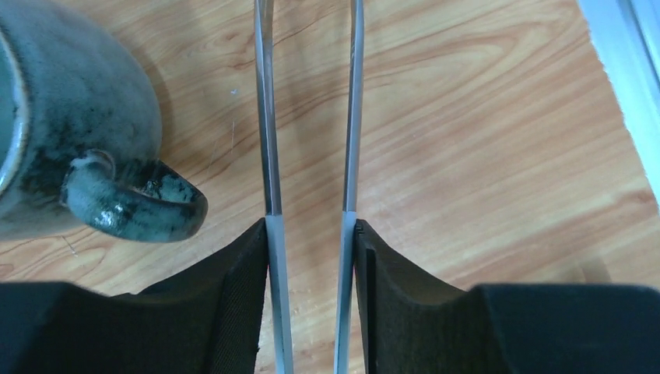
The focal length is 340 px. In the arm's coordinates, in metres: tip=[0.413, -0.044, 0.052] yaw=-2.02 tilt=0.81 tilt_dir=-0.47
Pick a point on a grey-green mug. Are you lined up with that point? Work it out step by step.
Grey-green mug: at (70, 117)
Where the gripper would land if lowered vertically: (315, 216)
Offset right in the picture ≈ -0.075 m
Offset up in the picture ≈ 0.044 m
Picture right, in the arm's axes = (cos(yaw), sin(yaw)) = (cos(-2.02), sin(-2.02)) = (-0.434, -0.901)
Picture up, in the arm's axes = (-sin(yaw), cos(yaw)) = (0.901, -0.434)
Move = offset right × picture right + offset up × picture up = -0.075 × (-0.434, -0.901) + 0.044 × (0.901, -0.434) = (0.072, 0.048) m
New position = tip + move = (0.413, -0.044) + (0.072, 0.048) = (0.485, 0.004) m
Distance to move = √(0.072² + 0.048²) = 0.087 m
Lined up (within 0.02 m)? 0.087 ≥ 0.02, so no
